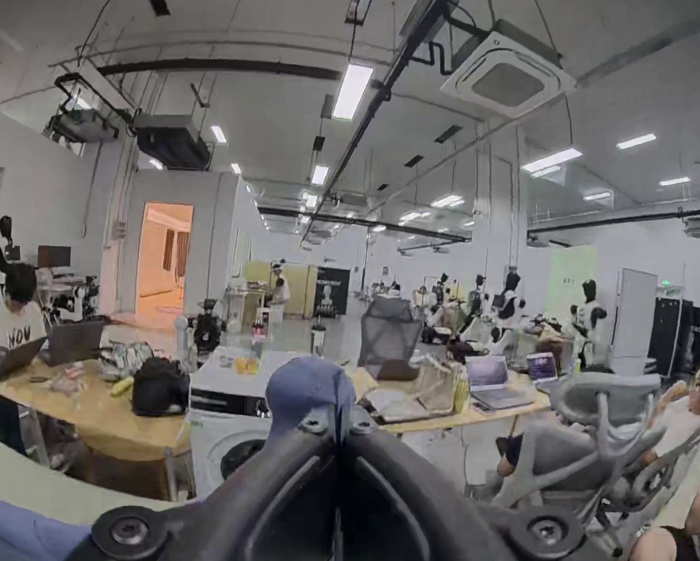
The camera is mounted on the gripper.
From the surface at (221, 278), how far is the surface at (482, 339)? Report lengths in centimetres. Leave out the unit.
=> 490.5
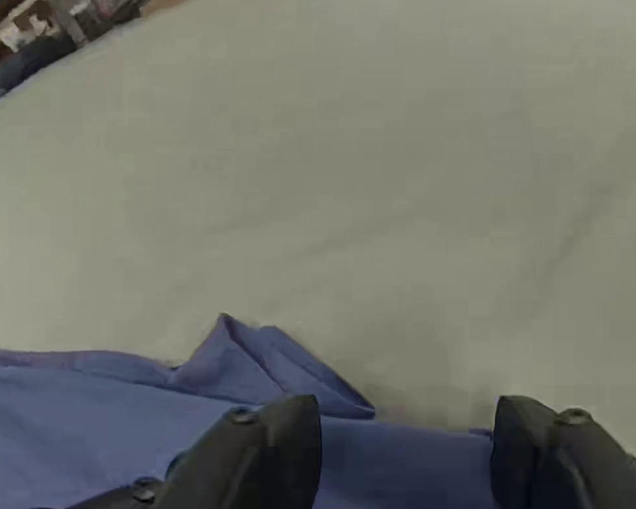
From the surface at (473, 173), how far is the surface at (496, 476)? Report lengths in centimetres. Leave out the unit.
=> 14.4
